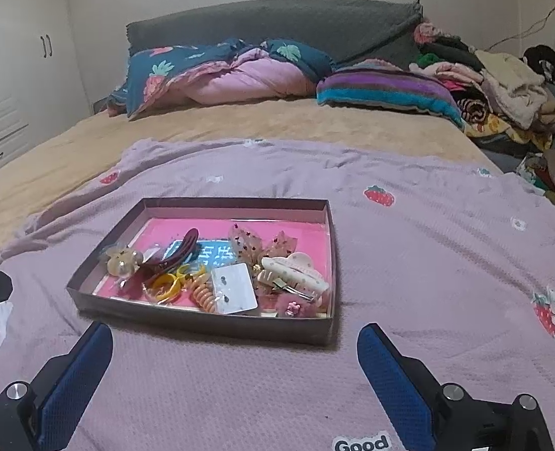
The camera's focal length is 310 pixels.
Prompt: Depth of the white card from the viewer? Reply in plain English. If it isn't there, say "none".
Response: I'd estimate 30.8 cm.

Prompt: Please identify which of point (125, 399) and point (111, 94) is nearest the camera. Reply in plain English.
Response: It's point (125, 399).

Prompt: how far point (328, 218) from point (463, 323)
Reply in plain English.
Response: About 22.6 cm apart.

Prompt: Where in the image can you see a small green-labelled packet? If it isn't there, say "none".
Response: none

Prompt: How far off is the shallow dark box at (202, 321) from whoever took this picture? Reply in plain English. If it isn't there, say "none".
Response: 28.0 cm, roughly.

